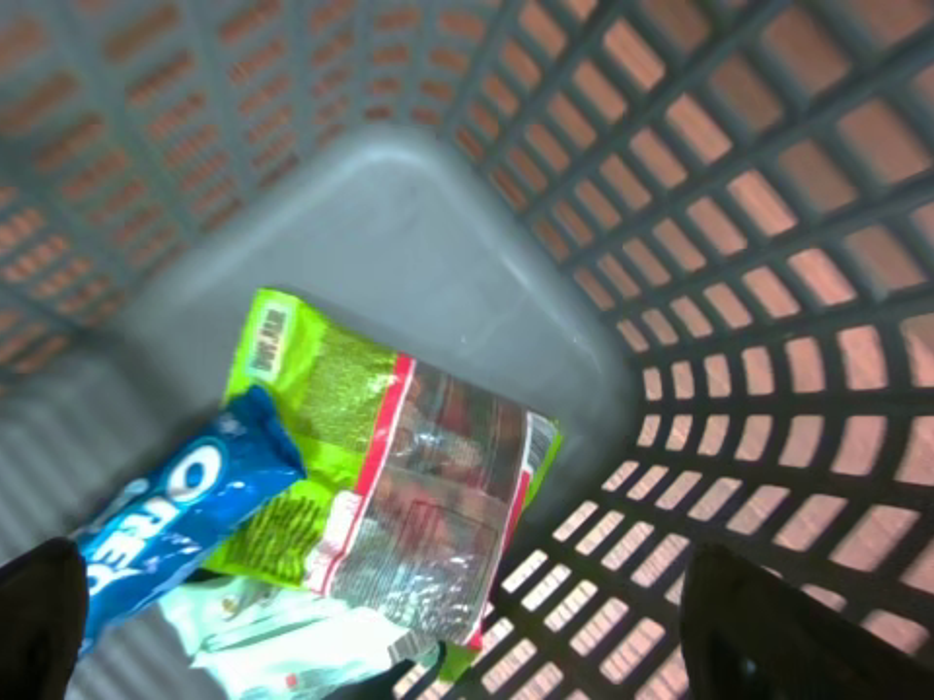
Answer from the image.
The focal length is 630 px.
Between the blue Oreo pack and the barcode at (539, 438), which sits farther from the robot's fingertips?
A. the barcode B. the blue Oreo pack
A.

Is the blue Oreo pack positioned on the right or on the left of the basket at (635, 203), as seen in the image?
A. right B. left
B.

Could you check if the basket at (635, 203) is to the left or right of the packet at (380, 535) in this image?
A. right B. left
A.

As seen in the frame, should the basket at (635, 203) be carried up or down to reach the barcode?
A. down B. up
A.

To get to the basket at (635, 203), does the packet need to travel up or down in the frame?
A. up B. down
A.

